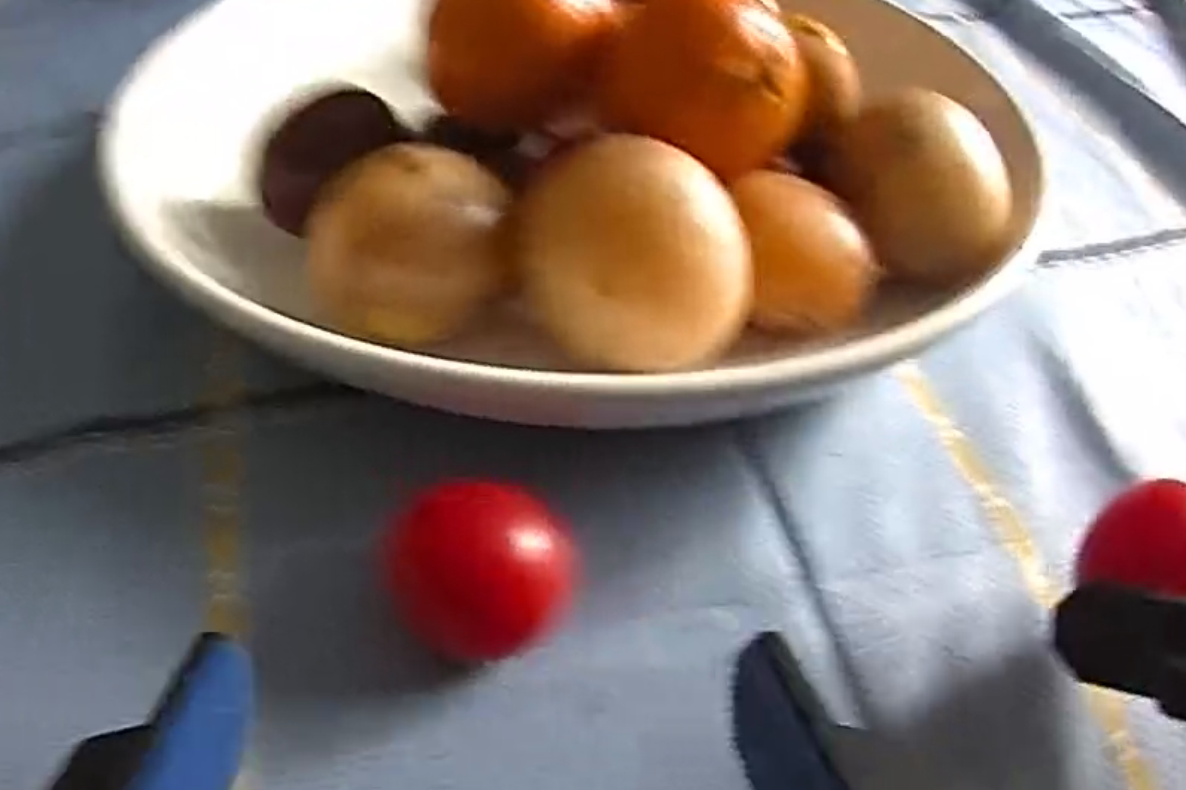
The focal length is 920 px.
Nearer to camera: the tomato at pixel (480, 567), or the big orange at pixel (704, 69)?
The tomato, by the look of it.
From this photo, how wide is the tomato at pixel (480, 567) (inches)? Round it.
Around 1 inch, I'd say.
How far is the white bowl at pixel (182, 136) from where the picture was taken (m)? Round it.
It's 0.24 metres away.
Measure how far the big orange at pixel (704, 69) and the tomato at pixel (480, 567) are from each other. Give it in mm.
Somewhere around 110 millimetres.
